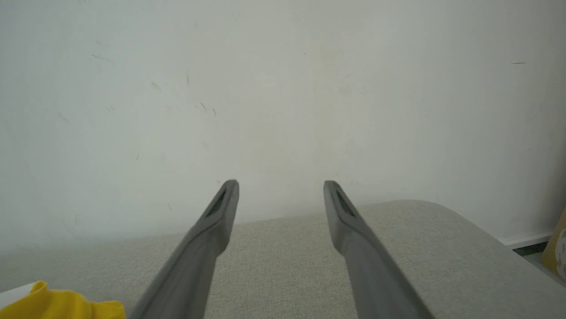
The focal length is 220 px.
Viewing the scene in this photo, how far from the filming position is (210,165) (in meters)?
0.470

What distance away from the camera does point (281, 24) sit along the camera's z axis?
0.382m

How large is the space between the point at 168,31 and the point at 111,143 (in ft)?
0.811

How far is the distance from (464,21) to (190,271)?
1.860ft

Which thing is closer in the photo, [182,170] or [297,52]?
[297,52]

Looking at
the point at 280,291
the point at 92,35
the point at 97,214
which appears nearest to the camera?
the point at 280,291

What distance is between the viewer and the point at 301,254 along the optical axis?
304 mm

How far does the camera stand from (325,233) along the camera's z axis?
0.344 meters

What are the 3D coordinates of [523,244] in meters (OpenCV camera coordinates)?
(0.653, 0.231, 0.583)

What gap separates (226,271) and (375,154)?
367mm

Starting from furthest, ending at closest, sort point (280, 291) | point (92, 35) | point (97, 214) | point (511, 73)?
point (97, 214) > point (511, 73) > point (92, 35) > point (280, 291)

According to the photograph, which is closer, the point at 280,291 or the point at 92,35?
the point at 280,291

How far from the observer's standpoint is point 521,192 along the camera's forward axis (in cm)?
54.3

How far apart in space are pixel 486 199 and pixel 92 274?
815 millimetres

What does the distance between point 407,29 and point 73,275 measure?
0.674 meters

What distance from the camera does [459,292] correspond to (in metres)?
0.230

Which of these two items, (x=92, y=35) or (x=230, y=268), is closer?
(x=230, y=268)

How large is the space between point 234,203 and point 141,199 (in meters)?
0.495

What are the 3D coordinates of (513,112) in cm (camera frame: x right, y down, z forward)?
(49.7, -10.2, 46.6)

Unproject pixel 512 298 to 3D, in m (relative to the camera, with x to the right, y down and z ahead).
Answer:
(0.234, 0.142, 0.216)

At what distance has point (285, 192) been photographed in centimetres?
50.4

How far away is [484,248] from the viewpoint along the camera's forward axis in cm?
28.7

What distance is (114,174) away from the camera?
467 millimetres
